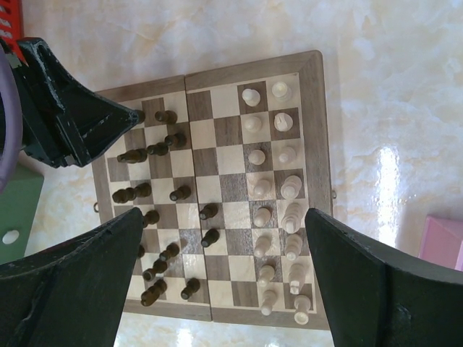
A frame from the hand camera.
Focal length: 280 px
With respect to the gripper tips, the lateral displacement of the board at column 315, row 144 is 9 centimeters right.
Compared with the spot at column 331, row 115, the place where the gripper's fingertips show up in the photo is lower.
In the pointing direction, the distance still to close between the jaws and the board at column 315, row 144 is 12 centimeters.
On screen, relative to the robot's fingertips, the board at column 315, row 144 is higher.
